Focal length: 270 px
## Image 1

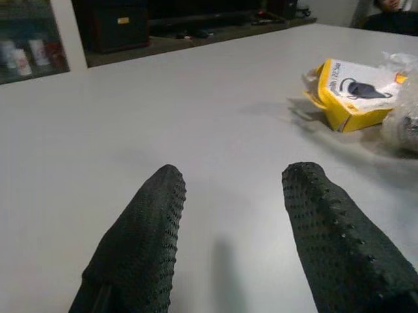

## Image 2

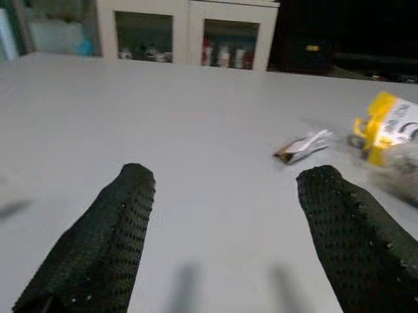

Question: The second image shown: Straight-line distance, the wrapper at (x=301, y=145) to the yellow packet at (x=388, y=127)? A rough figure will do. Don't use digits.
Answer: one hundred thirty-seven millimetres

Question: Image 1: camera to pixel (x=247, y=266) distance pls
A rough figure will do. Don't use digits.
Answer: one hundred seventy-seven millimetres

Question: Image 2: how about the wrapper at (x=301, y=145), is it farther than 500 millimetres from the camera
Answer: no

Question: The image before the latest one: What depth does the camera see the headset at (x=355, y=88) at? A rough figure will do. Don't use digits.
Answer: three hundred seventy-eight millimetres

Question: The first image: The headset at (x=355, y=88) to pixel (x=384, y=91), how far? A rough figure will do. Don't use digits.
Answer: fifty-one millimetres

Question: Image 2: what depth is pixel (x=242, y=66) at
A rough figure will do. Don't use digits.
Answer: one thousand two hundred sixteen millimetres

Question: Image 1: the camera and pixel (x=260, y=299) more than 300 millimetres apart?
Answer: no

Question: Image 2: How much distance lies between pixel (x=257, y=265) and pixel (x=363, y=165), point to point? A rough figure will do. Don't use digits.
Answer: two hundred twenty-eight millimetres

